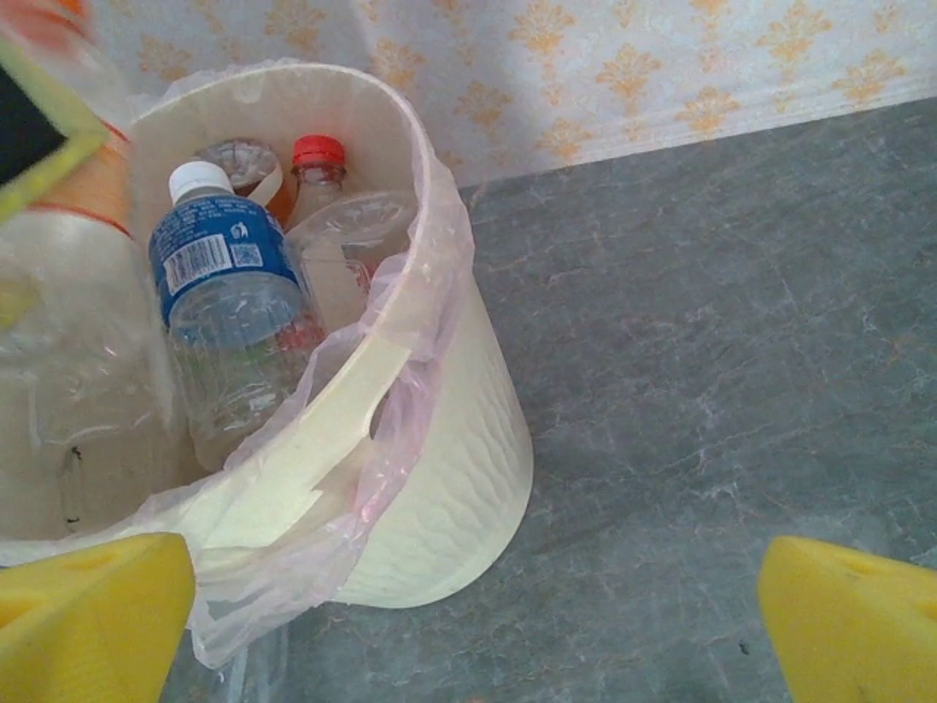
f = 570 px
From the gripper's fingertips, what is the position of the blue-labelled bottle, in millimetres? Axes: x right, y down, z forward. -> (-96, -42, 144)
